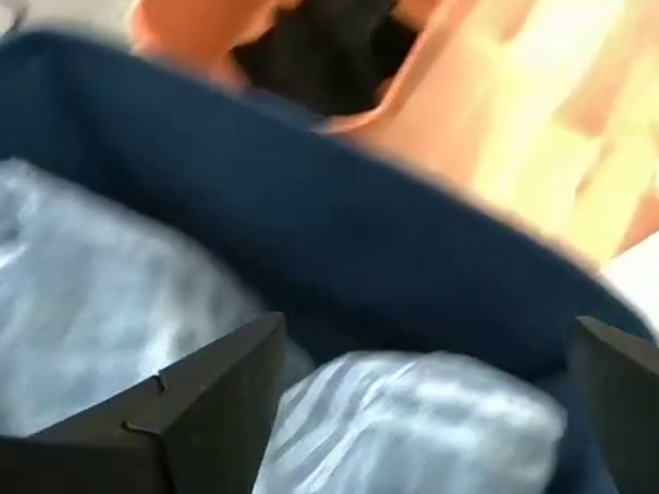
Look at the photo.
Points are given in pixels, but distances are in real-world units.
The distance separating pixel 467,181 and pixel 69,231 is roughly 24.5cm.
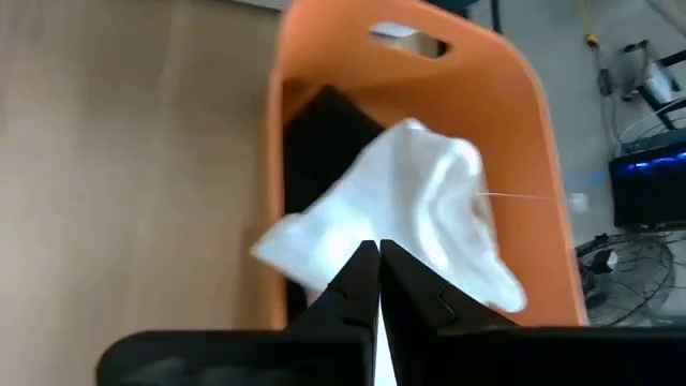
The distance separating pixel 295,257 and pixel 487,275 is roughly 8.3cm.
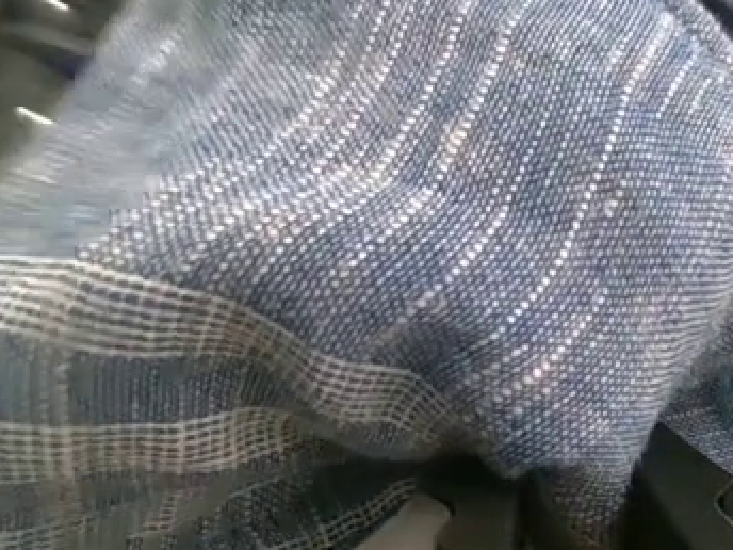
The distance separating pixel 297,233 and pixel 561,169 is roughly 3.0cm.
